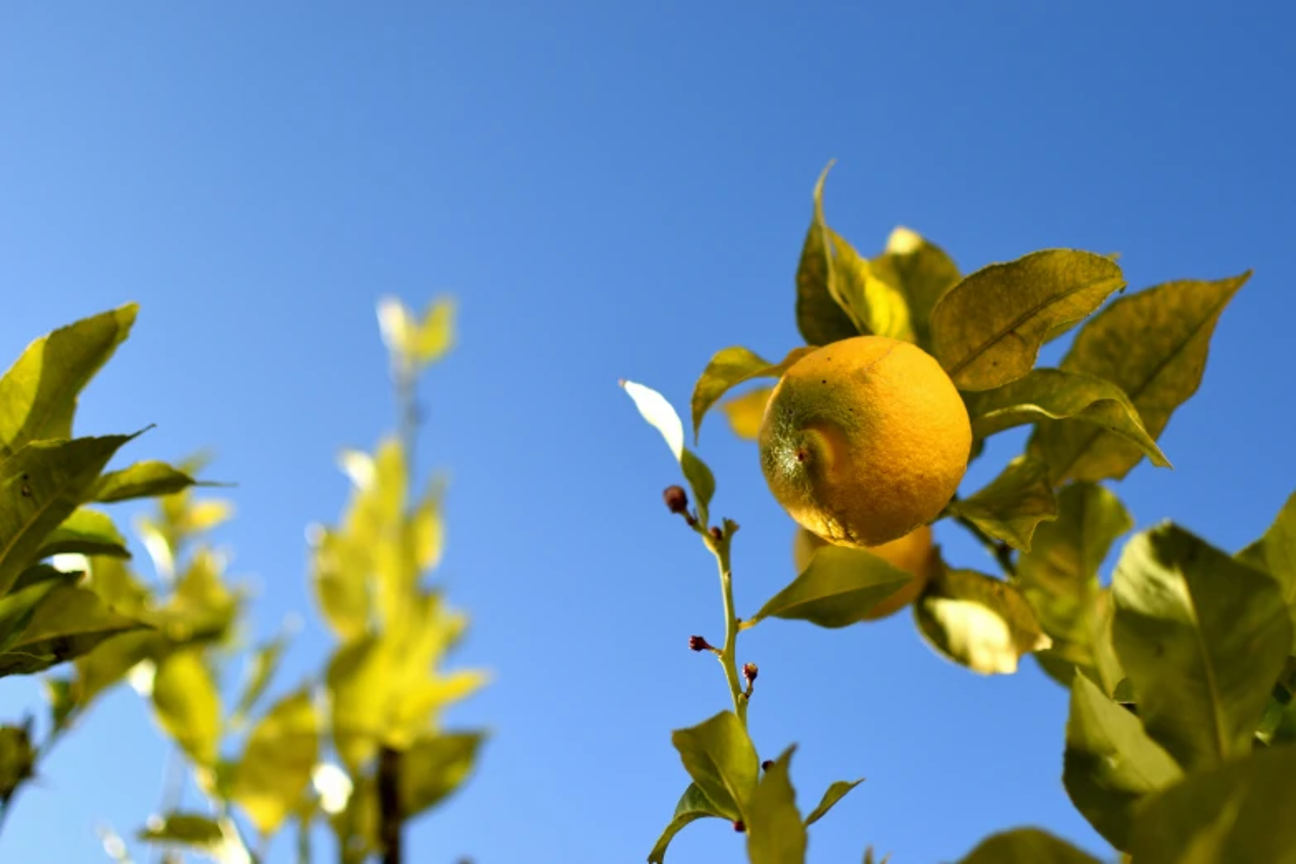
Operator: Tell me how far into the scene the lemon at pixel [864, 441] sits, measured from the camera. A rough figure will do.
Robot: About 50 cm.
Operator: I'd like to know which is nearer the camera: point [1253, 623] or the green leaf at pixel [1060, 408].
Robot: Point [1253, 623].
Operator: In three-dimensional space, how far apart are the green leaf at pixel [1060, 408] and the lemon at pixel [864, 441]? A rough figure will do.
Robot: About 7 cm.
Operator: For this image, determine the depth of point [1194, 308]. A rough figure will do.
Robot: About 54 cm.
